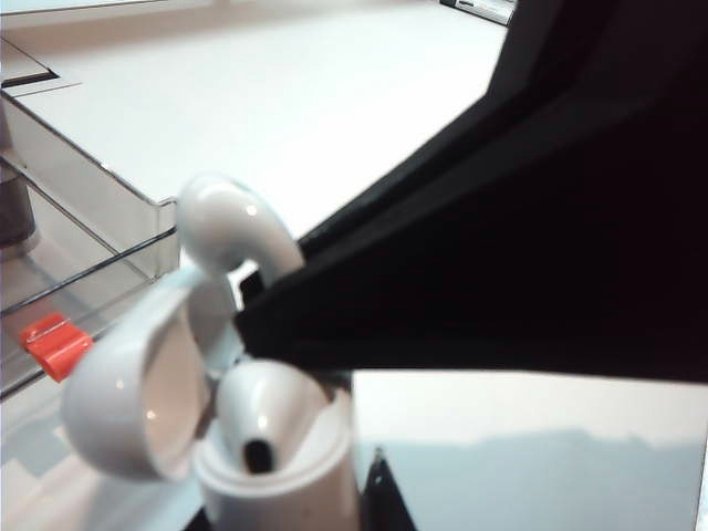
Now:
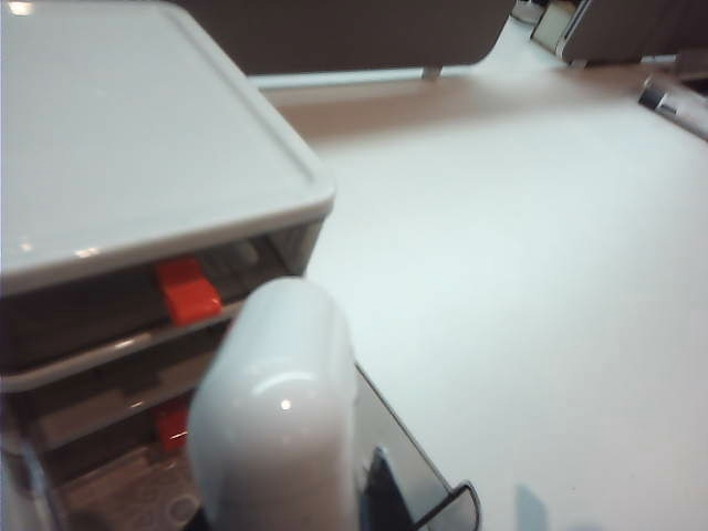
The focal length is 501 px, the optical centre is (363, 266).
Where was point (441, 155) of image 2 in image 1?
[236, 54]
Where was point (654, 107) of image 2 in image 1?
[453, 4]
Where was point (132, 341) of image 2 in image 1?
out of view
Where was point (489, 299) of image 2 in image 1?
[285, 154]
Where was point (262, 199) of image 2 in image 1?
out of view
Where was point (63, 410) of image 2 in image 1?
out of view
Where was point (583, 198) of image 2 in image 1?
[382, 76]
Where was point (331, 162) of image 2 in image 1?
[110, 66]
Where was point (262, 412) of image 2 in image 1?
moved
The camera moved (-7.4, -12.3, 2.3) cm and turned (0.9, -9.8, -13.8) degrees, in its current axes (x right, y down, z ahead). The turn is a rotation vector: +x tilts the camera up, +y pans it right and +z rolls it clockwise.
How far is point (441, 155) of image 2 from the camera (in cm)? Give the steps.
In image 1: (236, 54)
Lens distortion: small
Corrected for the turn = (236, 54) rotated by (-0.9, 9.8, 13.8) degrees = (375, 54)
Shift in y = 54 - 155 = -101 px
Pixels from centre = 54 - 266 = -212 px
Depth = (focal length · move down - pixels from centre · move ahead) / shift = (501 · (-12.3) - (-212) · 2.3) / (-101) = (-6162.3 - (-487.6)) / (-101) = -5674.7 / (-101) = 56.2 cm
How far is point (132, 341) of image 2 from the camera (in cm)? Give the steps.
In image 1: out of view, so can't triangulate
Estimated depth ≈ 18.2 cm
